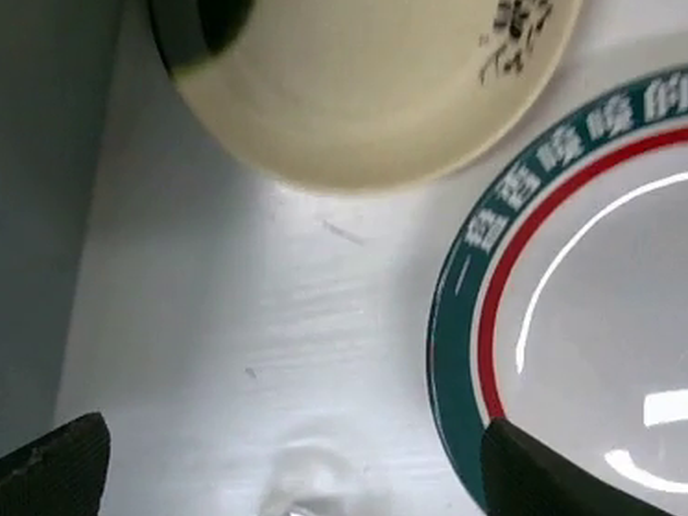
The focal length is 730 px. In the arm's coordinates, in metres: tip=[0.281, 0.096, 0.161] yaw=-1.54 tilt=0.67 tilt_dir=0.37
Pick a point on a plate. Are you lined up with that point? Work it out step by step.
Plate: pixel (355, 46)
Where the gripper would land, going straight down: (402, 297)
Error right in the image ≈ -0.018 m
Error up in the image ≈ 0.093 m
Image right, in the arm's axes = (cos(yaw), sin(yaw)) = (cos(-1.54), sin(-1.54)) = (0.031, -1.000)
Image up, in the arm's axes = (-sin(yaw), cos(yaw)) = (1.000, 0.031)
Move = error right · image right + error up · image up = -0.018 · (0.031, -1.000) + 0.093 · (1.000, 0.031) = (0.092, 0.021) m
New position = tip + move = (0.281, 0.096) + (0.092, 0.021) = (0.373, 0.117) m
Distance to move = √(0.092² + 0.021²) = 0.094 m
Lined up (within 0.02 m)? 0.094 ≥ 0.02, so no
